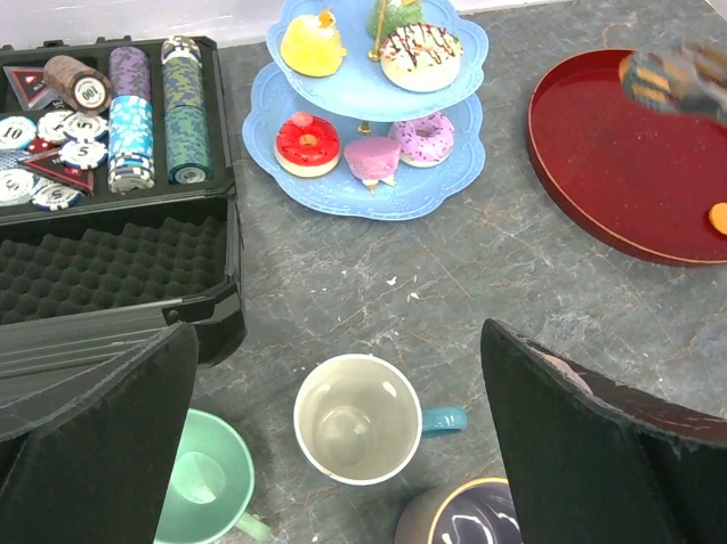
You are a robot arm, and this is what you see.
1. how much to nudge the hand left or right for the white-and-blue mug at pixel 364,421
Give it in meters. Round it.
0.02 to the right
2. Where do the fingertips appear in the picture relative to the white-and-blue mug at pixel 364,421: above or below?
Above
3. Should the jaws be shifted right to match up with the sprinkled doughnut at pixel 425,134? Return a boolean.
True
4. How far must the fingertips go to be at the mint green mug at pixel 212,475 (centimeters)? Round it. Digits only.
26
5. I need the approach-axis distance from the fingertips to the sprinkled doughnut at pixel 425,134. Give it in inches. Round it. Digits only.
14
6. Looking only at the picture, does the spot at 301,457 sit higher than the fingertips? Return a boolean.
False
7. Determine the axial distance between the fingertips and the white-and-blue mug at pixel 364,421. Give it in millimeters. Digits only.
83
